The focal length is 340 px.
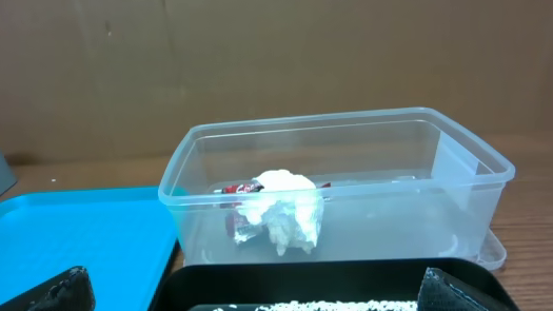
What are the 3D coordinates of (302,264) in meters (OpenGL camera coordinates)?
(0.022, -0.095, -0.299)

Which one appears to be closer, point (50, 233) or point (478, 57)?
point (50, 233)

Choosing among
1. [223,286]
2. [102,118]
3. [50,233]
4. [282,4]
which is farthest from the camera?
[102,118]

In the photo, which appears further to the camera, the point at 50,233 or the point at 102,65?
the point at 102,65

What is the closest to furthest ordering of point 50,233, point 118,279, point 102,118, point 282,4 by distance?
point 118,279
point 50,233
point 282,4
point 102,118

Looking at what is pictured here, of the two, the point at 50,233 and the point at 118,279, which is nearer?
the point at 118,279

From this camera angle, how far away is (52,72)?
1.861ft

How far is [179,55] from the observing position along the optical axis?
1.839ft

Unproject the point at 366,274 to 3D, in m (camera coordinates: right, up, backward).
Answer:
(0.077, -0.103, -0.299)

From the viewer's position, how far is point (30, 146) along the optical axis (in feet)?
2.060

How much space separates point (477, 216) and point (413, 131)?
16.5 cm

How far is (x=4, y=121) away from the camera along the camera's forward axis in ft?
1.988

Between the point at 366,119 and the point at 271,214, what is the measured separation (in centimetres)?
22.2

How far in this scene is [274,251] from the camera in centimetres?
32.0

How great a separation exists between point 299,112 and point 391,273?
0.362 m

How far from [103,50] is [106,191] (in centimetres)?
24.1

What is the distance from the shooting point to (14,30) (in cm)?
53.6

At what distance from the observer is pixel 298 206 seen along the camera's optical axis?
0.294 m

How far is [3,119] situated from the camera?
604mm

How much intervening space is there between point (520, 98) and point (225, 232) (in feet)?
1.860

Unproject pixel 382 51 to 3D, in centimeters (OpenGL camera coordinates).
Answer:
(17.0, 16.7, -56.4)

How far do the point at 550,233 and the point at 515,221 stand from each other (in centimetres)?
3.0

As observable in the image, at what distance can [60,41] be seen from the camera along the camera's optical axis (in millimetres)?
546
